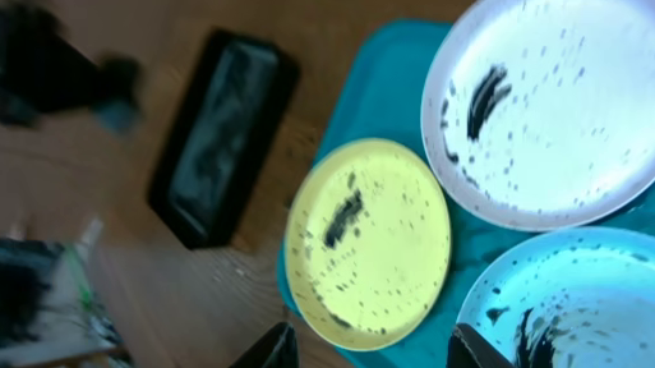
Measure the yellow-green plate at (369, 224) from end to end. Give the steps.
True size: about 18.9 cm
Endpoints: (367, 139), (367, 349)
Size in pixels = 349 - 139 = 210 px
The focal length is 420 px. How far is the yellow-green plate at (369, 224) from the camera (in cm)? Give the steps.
Distance = focal length * true size / size in pixels = 420 * 18.9 / 210 = 37.8 cm
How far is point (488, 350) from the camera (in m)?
0.076
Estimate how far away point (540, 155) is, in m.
0.304
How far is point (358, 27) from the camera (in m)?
0.465
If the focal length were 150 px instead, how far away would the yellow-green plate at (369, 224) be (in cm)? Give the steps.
Distance = focal length * true size / size in pixels = 150 * 18.9 / 210 = 13.5 cm
